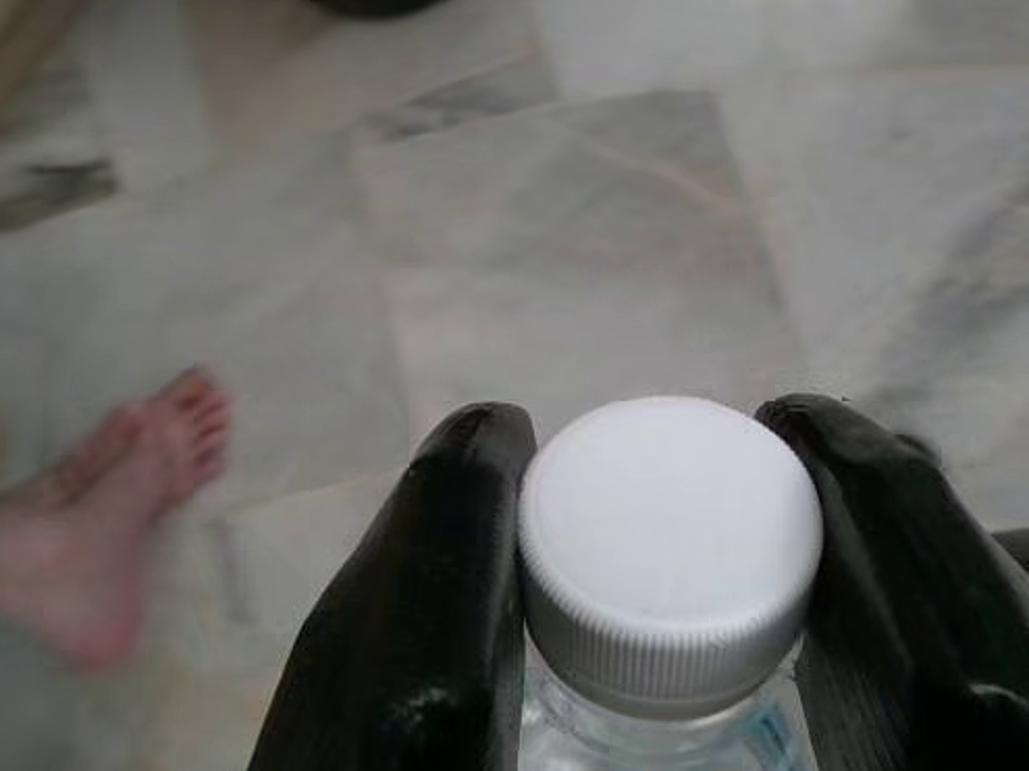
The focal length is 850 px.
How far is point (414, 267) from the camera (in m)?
0.773
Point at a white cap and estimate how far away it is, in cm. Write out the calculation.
Position in the image: (670, 518)
Opposite edges: (670, 397), (670, 718)
Span in pixels = 718 − 397 = 321 px
Actual span ≈ 3.1 cm
Depth = focal length × actual span ÷ span in pixels = 850 × 3.1 ÷ 321 = 8.2 cm
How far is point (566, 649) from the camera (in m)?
0.075
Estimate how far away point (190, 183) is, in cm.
83.3
